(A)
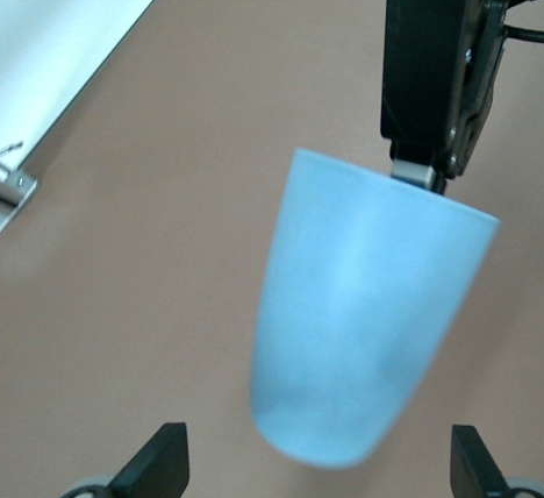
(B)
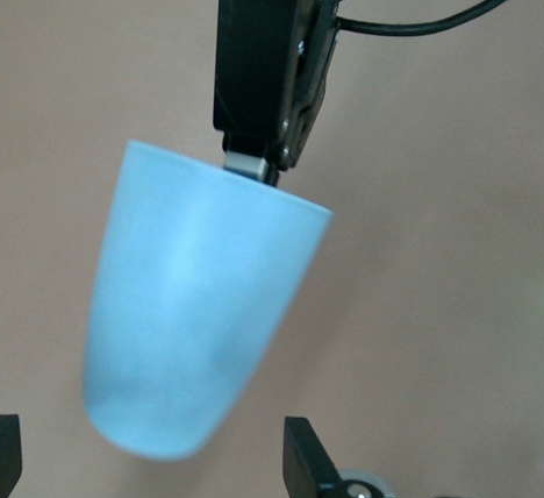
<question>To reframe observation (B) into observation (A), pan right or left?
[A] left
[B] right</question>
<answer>A</answer>
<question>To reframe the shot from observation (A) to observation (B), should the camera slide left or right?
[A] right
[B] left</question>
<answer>A</answer>
